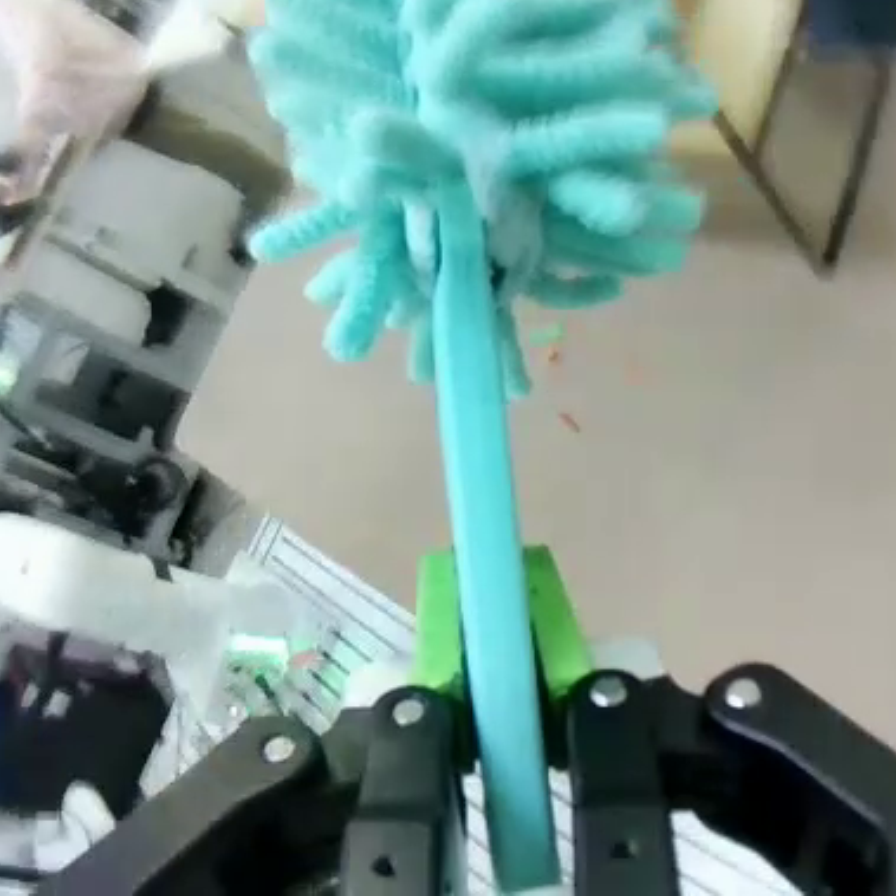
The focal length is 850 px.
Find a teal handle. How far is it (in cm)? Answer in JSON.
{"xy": [464, 329], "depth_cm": 14.5}
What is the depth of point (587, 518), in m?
0.675
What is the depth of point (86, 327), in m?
2.317
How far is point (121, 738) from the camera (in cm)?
213.5
